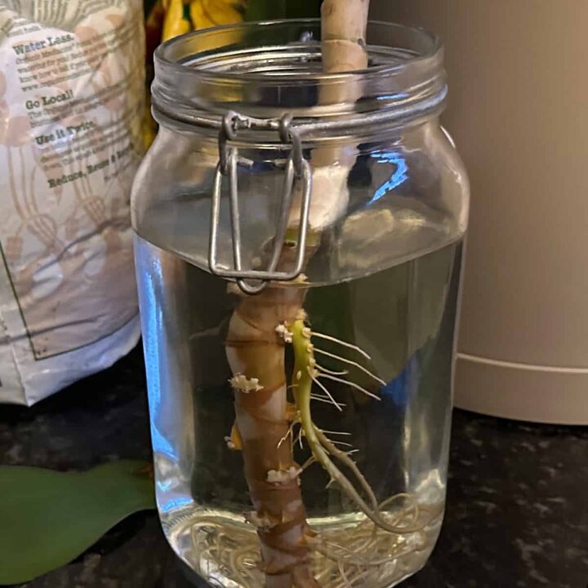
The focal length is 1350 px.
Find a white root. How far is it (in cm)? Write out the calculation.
Location: (351, 363)
Edge pixels: (315, 347), (385, 383)
Span in pixels = √((385 − 315)² + (383 − 347)²) = 79 px
Physical span ≈ 3.0 cm
Distance = focal length × physical span ÷ span in pixels = 1350 × 3.0 ÷ 79 = 51.3 cm
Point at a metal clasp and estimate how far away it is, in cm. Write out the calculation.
Location: (290, 180)
Edge pixels: (257, 293), (262, 118)
Span in pixels = √((262 − 257)² + (293 − 118)²) = 175 px
Physical span ≈ 5.5 cm
Distance = focal length × physical span ÷ span in pixels = 1350 × 5.5 ÷ 175 = 42.4 cm
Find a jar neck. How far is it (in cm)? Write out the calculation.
Location: (299, 78)
Edge pixels: (157, 76), (443, 81)
Span in pixels = √((443 − 157)² + (81 − 76)²) = 286 px
Physical span ≈ 9.7 cm
Distance = focal length × physical span ÷ span in pixels = 1350 × 9.7 ÷ 286 = 45.8 cm
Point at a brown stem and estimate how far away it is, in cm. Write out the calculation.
Location: (267, 347)
Edge pixels: (267, 584), (336, 0)
Span in pixels = √((336 − 267)² + (584 − 0)²) = 588 px
Physical span ≈ 20.2 cm
Distance = focal length × physical span ÷ span in pixels = 1350 × 20.2 ÷ 588 = 46.4 cm
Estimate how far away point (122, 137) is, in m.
0.607
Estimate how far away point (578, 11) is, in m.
0.496
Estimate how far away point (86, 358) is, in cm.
62.2
